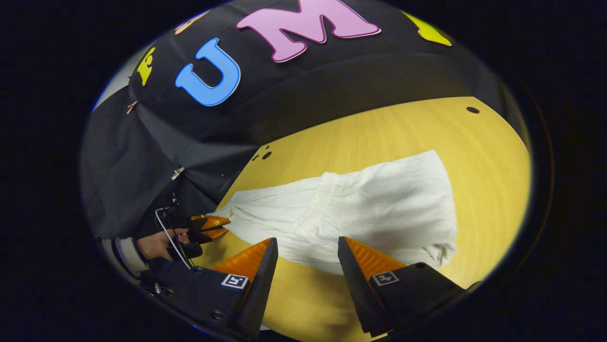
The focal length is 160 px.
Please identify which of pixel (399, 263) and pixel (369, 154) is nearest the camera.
pixel (399, 263)
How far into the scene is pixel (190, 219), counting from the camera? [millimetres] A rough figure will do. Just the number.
299
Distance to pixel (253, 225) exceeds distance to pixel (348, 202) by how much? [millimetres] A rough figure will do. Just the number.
90
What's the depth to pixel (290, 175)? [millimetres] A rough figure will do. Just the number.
471
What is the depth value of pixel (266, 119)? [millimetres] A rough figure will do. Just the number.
612
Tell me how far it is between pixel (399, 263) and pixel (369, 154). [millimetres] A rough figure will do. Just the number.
327
